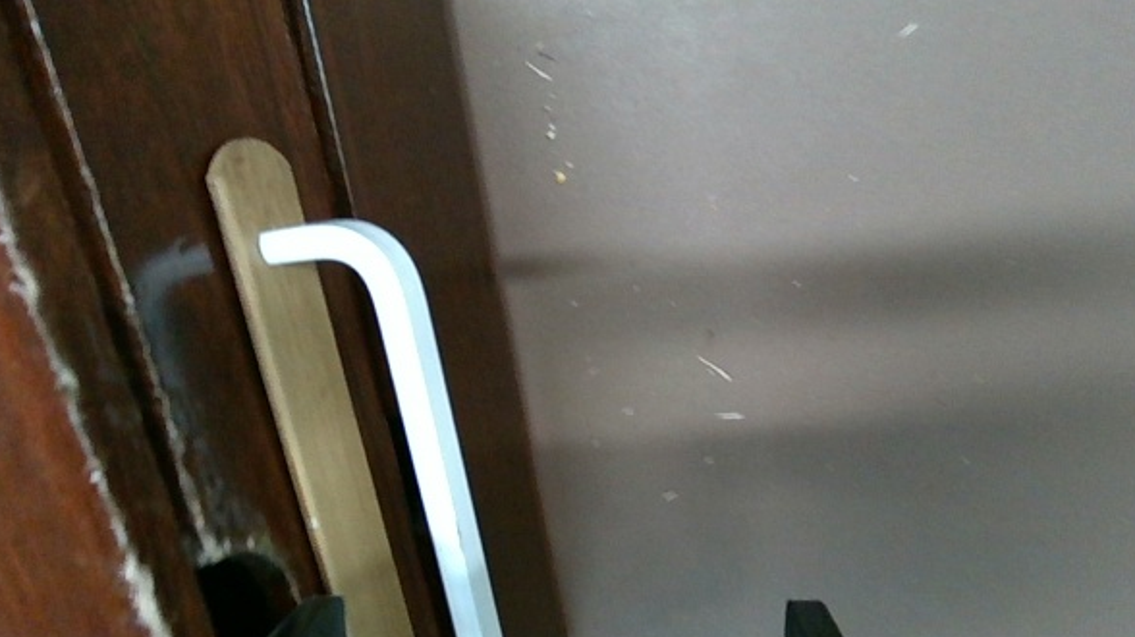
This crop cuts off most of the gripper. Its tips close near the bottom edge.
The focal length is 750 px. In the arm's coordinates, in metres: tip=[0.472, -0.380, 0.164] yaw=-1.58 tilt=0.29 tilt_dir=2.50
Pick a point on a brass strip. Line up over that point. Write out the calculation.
Brass strip: at (307, 456)
Where the gripper would land: (657, 364)
Error right in the image ≈ -0.063 m
Error up in the image ≈ 0.032 m (as if seen from straight overhead; perspective puts the point's pixel below the landing spot)
Image right, in the arm's axes = (cos(yaw), sin(yaw)) = (cos(-1.58), sin(-1.58)) = (-0.009, -1.000)
Image up, in the arm's axes = (-sin(yaw), cos(yaw)) = (1.000, -0.009)
Move = error right × image right + error up × image up = -0.063 × (-0.009, -1.000) + 0.032 × (1.000, -0.009) = (0.033, 0.063) m
Goal = tip + move = (0.472, -0.380) + (0.033, 0.063) = (0.505, -0.317) m
Length of the move = √(0.033² + 0.063²) = 0.071 m
Already lined up (within 0.02 m)? 0.071 ≥ 0.02, so no
